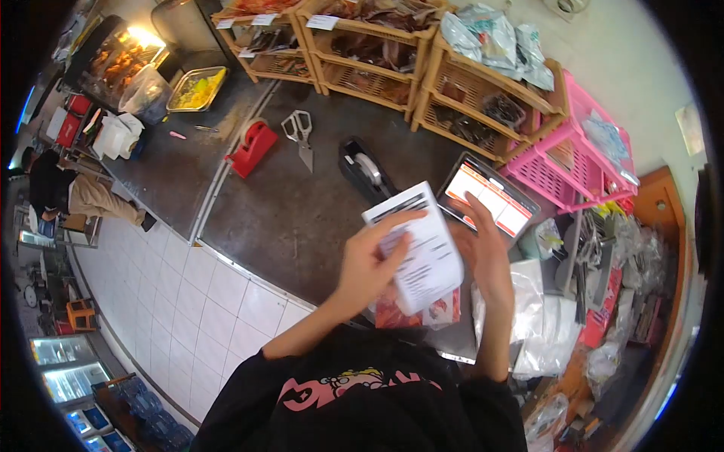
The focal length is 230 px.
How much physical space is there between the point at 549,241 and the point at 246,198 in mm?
848

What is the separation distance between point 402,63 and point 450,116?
228 millimetres

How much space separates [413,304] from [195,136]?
35.22 inches

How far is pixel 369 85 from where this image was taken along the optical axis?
62.7 cm

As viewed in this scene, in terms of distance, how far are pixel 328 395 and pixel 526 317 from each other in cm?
60.9

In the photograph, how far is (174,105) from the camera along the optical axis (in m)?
0.66

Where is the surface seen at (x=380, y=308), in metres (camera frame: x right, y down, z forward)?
(0.035, 0.163, 0.419)

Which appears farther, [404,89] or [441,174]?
[441,174]

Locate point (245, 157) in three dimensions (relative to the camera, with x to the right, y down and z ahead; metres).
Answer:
(-0.324, -0.183, 0.572)

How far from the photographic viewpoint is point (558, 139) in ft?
1.09

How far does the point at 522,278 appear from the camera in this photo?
0.52m

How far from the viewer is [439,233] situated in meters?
0.26

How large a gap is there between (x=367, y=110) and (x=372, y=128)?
0.06 metres

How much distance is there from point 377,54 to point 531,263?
0.71 m

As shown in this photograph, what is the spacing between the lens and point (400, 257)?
0.25 metres

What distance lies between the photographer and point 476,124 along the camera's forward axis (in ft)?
1.89

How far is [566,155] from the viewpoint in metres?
0.39

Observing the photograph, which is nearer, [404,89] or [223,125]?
[404,89]

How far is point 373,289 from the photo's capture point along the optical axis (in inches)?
9.80

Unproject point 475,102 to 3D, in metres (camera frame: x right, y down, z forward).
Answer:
(0.282, -0.300, 0.468)
